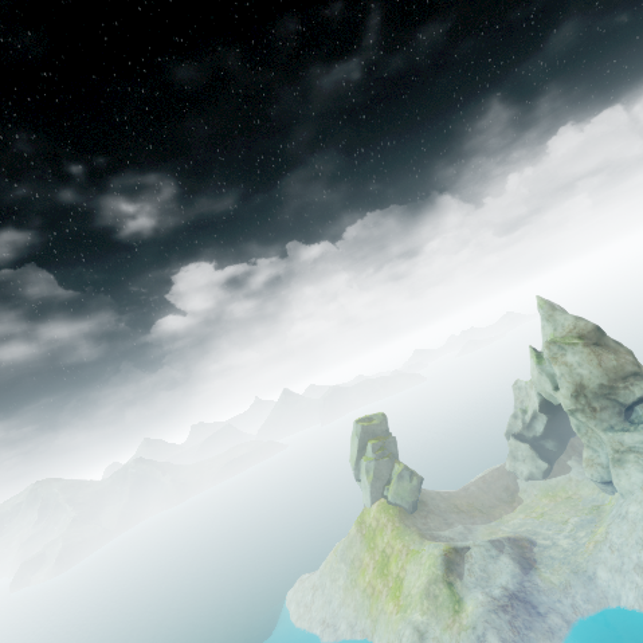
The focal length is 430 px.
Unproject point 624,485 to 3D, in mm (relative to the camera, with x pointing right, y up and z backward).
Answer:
(39924, -21329, -56102)

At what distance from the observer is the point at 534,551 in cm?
6000

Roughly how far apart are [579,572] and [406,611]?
22336mm

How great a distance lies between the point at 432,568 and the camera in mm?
59623

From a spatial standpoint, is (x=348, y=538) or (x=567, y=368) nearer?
(x=567, y=368)

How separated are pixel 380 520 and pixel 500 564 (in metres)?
21.7

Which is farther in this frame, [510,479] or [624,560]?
[510,479]

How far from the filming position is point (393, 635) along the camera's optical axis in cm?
5879

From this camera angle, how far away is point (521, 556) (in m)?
58.7

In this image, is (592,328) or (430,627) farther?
(592,328)

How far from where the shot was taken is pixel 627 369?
6151 centimetres

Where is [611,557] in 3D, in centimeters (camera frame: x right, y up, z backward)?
(3477, -2803, -5185)

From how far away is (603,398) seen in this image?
61.8 metres

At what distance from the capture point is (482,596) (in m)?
53.7

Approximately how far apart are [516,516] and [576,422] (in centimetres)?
1991

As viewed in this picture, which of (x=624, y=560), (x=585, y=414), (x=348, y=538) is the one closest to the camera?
(x=624, y=560)

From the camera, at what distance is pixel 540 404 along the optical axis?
75.6m

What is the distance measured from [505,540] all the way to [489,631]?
45.6ft

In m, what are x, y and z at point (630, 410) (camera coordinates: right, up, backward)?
(44.89, -12.73, -61.13)

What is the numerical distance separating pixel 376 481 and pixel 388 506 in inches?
194

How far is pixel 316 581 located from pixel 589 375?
58.9 meters

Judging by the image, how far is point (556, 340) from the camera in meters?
65.1

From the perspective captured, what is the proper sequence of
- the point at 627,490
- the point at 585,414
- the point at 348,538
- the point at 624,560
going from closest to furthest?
the point at 624,560, the point at 627,490, the point at 585,414, the point at 348,538
